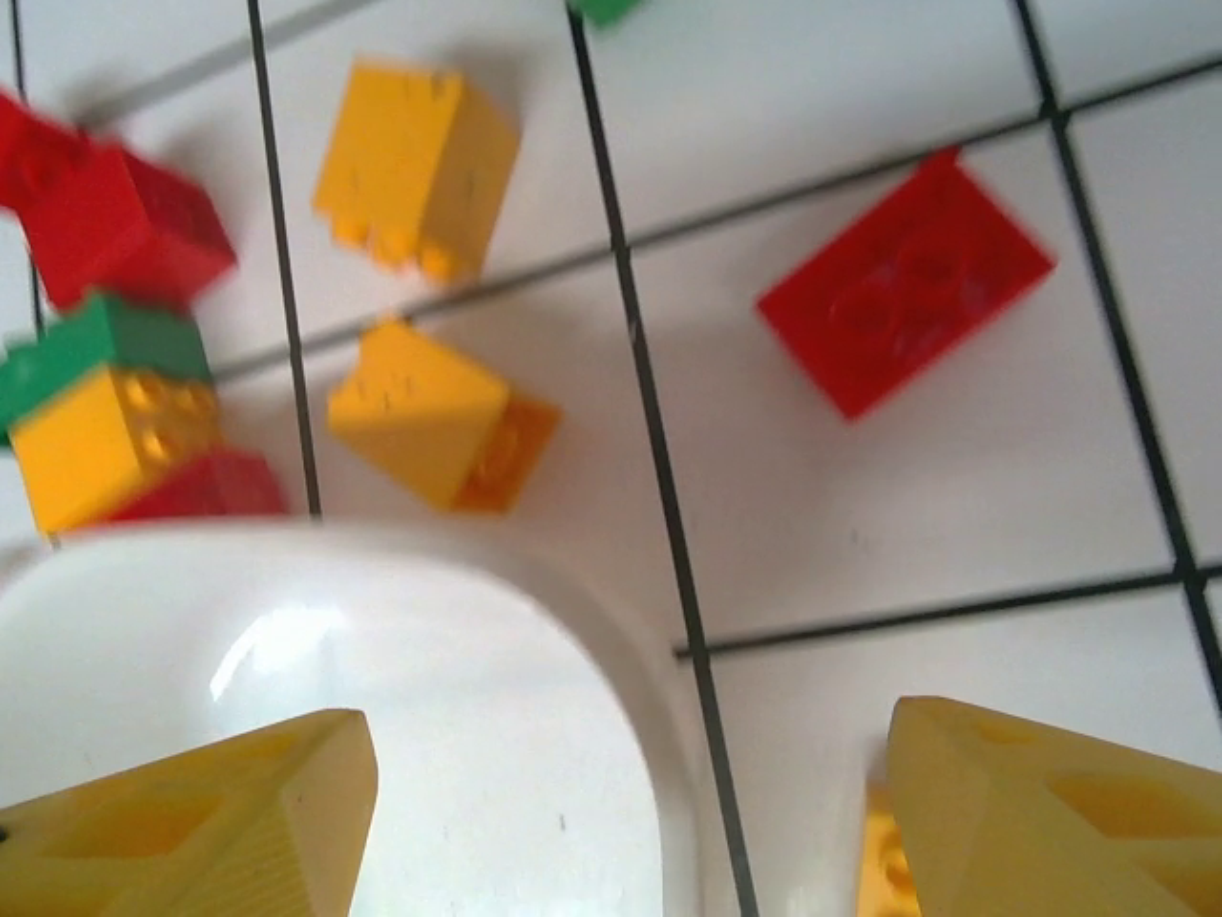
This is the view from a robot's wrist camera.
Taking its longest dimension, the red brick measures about 0.046 m.
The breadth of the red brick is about 0.032 m.
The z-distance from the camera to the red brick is 0.146 m.
